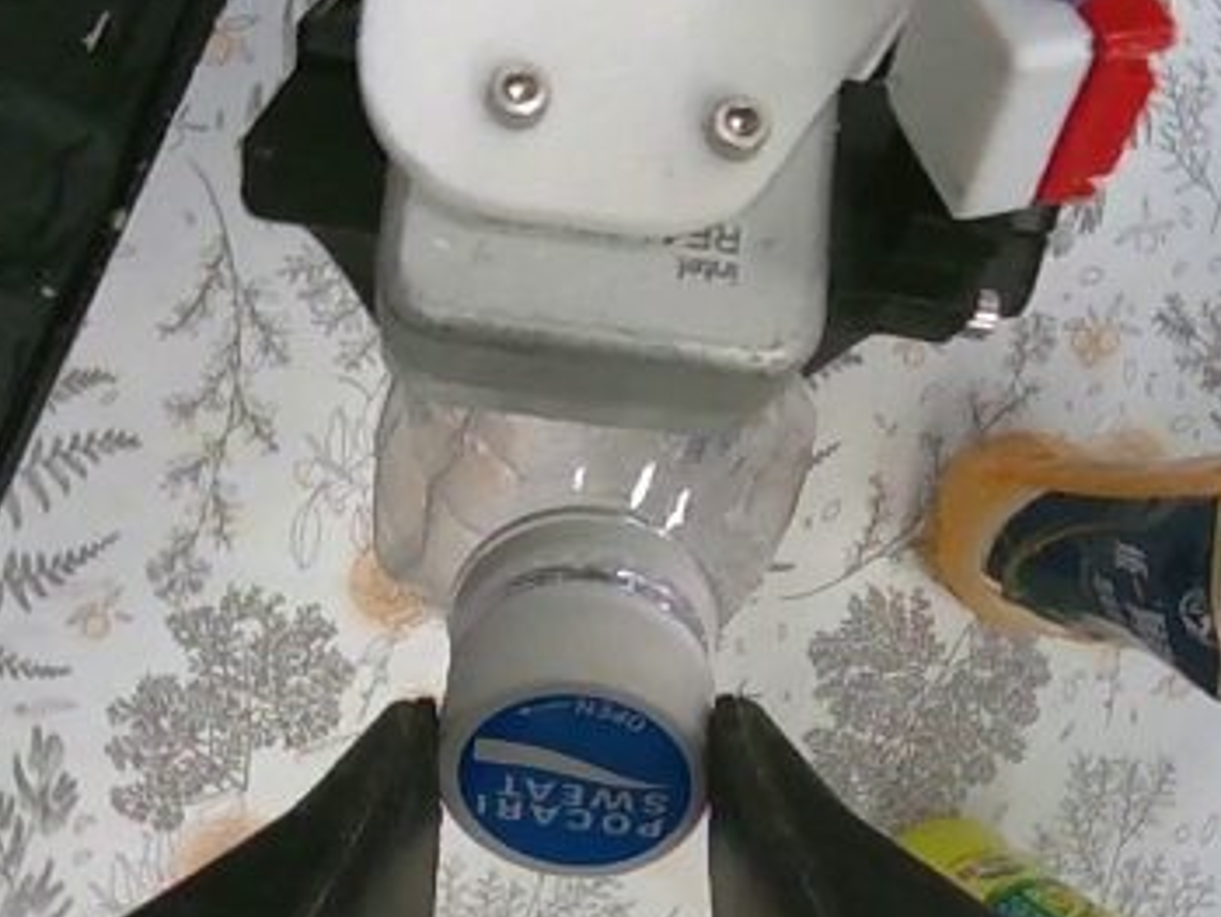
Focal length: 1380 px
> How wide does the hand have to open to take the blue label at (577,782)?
~24 mm
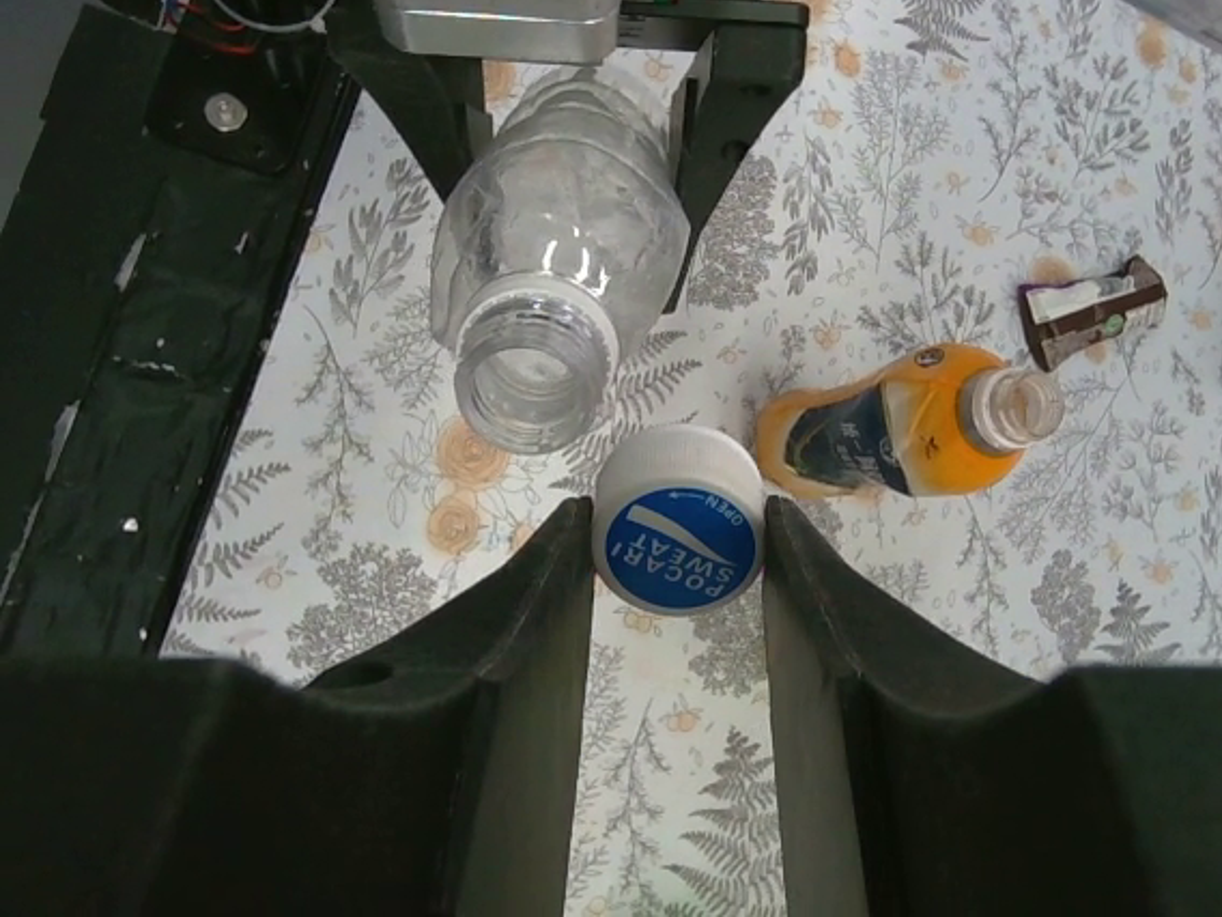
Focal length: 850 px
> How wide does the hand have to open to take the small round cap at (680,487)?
~26 mm
